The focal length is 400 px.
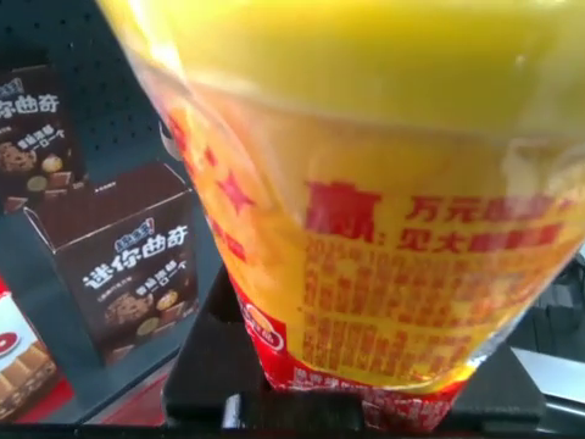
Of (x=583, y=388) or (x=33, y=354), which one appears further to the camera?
(x=583, y=388)

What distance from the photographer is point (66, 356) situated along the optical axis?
284 mm

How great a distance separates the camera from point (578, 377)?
405mm

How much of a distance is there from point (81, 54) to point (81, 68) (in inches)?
0.57

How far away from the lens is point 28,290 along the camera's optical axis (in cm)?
32.3

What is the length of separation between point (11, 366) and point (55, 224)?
0.257 ft

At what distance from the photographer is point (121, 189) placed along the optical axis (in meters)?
0.237

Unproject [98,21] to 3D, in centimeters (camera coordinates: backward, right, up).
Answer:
(-39.0, -19.0, 19.4)

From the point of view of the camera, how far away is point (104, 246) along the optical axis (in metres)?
0.221

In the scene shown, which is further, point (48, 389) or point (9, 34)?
point (9, 34)

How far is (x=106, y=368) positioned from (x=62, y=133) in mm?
210

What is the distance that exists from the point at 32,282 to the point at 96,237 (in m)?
0.164

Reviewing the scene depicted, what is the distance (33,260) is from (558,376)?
1.705ft

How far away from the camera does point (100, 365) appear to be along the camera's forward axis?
28.1 centimetres

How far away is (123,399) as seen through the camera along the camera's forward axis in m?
0.269

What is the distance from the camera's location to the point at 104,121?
45.1cm

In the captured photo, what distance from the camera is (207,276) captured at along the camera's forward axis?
371mm

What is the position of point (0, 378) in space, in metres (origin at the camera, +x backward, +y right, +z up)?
(-0.206, -0.153, -0.083)

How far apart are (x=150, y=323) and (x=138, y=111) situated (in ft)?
0.963

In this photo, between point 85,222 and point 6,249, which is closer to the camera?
point 85,222

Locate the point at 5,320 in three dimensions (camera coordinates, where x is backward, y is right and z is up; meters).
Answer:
(-0.192, -0.140, -0.049)
